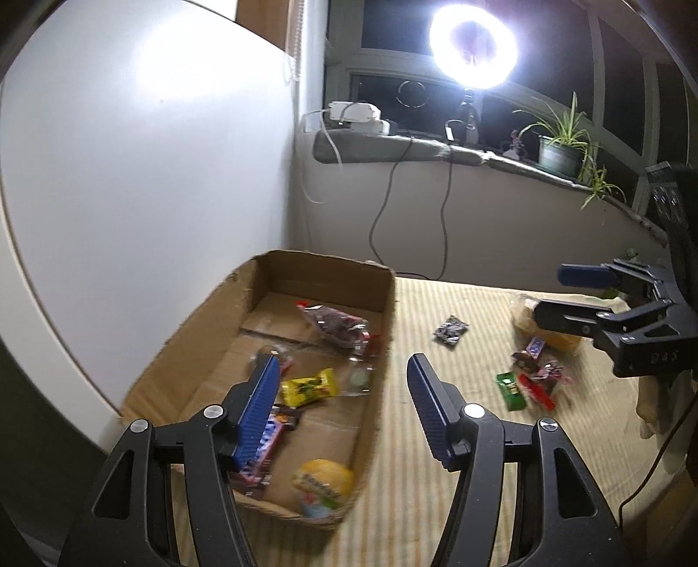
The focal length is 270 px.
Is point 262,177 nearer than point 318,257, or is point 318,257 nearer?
point 318,257

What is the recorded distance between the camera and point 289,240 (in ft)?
2.132

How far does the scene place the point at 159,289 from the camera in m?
0.224

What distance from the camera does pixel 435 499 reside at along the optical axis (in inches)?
5.82

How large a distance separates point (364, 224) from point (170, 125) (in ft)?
1.702

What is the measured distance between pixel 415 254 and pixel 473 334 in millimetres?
422

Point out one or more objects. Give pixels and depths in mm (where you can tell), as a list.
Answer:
- ring light (473, 45)
- striped tablecloth (415, 501): 148 mm
- round yellow packet (323, 479): 144 mm
- white board (152, 152): 175 mm
- cardboard box (183, 349): 201 mm
- yellow candy wrapper (309, 385): 225 mm

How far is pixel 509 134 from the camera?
1.029m

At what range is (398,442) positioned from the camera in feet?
0.631

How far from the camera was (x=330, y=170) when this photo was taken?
60.1cm

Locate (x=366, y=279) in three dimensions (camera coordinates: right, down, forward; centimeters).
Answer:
(2.6, -1.2, 30.8)

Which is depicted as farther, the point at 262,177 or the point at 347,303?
the point at 262,177

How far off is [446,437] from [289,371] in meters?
0.203

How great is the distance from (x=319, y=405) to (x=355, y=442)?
0.047 m

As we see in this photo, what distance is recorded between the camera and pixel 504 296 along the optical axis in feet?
1.215

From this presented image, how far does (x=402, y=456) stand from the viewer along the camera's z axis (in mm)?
182

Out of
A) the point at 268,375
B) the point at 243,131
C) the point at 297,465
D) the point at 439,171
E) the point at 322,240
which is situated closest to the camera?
the point at 268,375

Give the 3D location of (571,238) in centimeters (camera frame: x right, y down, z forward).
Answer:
(71.4, -16.3, 60.8)
